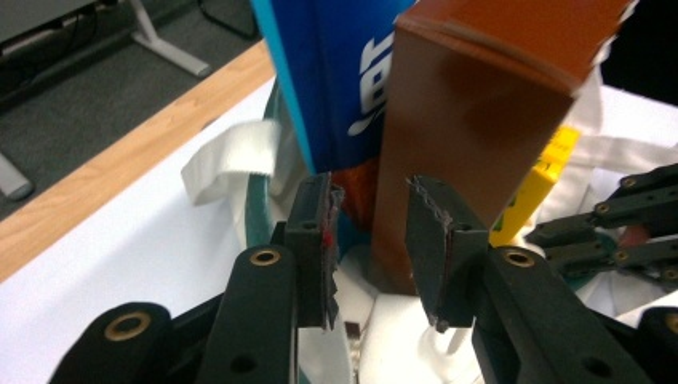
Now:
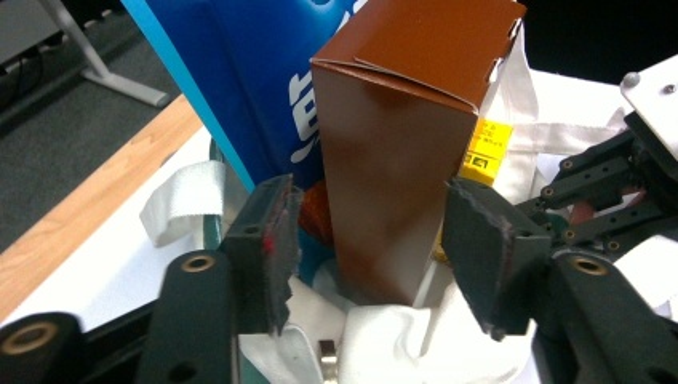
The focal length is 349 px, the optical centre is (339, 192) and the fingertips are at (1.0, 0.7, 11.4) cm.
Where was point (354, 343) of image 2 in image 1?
[380, 329]
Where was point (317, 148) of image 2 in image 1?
[377, 122]
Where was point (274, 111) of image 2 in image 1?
[343, 75]
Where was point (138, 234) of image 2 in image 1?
[175, 189]
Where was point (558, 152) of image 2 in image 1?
[619, 169]
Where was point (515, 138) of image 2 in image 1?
[575, 148]
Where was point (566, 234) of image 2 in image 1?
[617, 255]
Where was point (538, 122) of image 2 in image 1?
[599, 134]
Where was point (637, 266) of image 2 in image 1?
out of view
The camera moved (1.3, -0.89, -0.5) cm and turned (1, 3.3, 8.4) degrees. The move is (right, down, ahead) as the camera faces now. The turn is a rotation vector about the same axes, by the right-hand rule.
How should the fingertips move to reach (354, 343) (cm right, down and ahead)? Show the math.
Same point in image 1: (380, 329)
Lens distortion: small
Without the rotation = (380, 329) rotated by (-1, -3.3, -8.4) degrees = (380, 329)
Parallax in x = 380 − 354 = 26 px
Pixels from centre = 380 − 339 = 41 px
Depth = (focal length × move right − pixels from centre × move ahead) / parallax = (349 × 1.3 − 41 × (-0.5)) / 26 = (453.7 − (-20.5)) / 26 = 474.2 / 26 = 18.2 cm
Right of the camera = (x − centre x) × depth / focal length = (354 − 339) × 18.2 / 349 = 0.8 cm
Down from the camera = (y − centre y) × depth / focal length = (343 − 192) × 18.2 / 349 = 7.9 cm
From the fingertips = (right, down, depth) − fingertips = (0.8, 7.9, 18.2) − (1.0, 0.7, 11.4) = (-0.2, 7.2, 6.8) cm
Between the fingers? no
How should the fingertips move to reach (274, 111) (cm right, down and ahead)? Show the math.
Same point in image 1: (343, 75)
Lens distortion: small
Without the rotation = (343, 75) rotated by (-1, -3.3, -8.4) degrees = (306, 84)
Parallax in x = 306 − 274 = 32 px
Pixels from centre = 306 − 339 = -33 px
Depth = (focal length × move right − pixels from centre × move ahead) / parallax = (349 × 1.3 − (-33) × (-0.5)) / 32 = (453.7 − 16.5) / 32 = 437.2 / 32 = 13.7 cm
Right of the camera = (x − centre x) × depth / focal length = (274 − 339) × 13.7 / 349 = -2.6 cm
Down from the camera = (y − centre y) × depth / focal length = (111 − 192) × 13.7 / 349 = -3.2 cm
From the fingertips = (right, down, depth) − fingertips = (-2.6, -3.2, 13.7) − (1.0, 0.7, 11.4) = (-3.6, -3.9, 2.3) cm
Between the fingers? no
